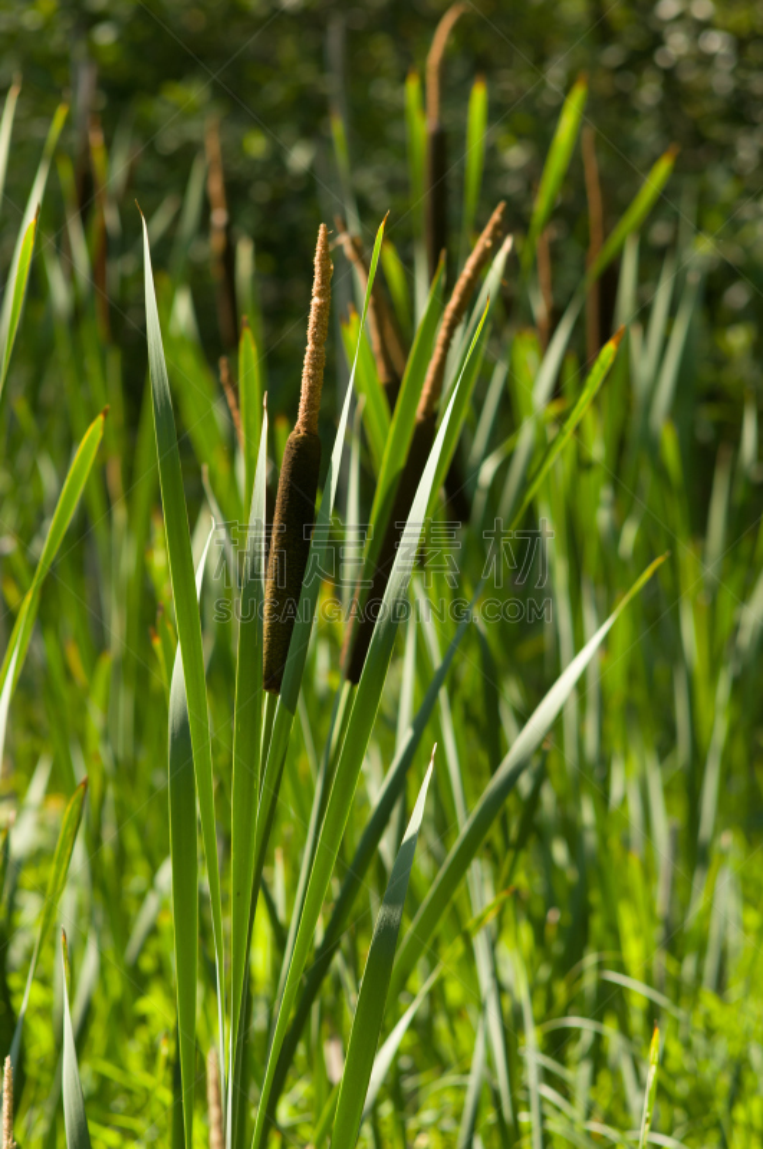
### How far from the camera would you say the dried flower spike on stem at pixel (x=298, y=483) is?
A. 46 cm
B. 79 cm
B

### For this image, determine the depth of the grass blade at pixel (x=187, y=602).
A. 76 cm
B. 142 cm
A

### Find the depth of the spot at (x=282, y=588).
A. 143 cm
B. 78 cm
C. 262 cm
B

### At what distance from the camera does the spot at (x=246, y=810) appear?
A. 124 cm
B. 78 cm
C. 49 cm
B

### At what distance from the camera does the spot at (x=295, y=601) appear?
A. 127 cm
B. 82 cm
B

